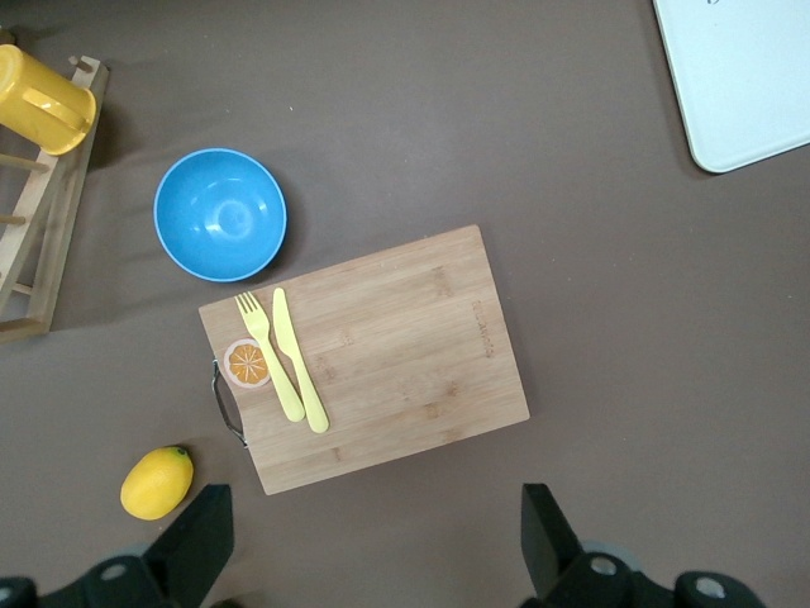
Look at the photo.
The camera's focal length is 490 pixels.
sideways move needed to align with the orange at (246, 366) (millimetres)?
left 175 millimeters

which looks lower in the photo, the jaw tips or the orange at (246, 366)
the jaw tips

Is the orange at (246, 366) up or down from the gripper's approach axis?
down

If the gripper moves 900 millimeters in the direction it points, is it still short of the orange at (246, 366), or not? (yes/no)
no

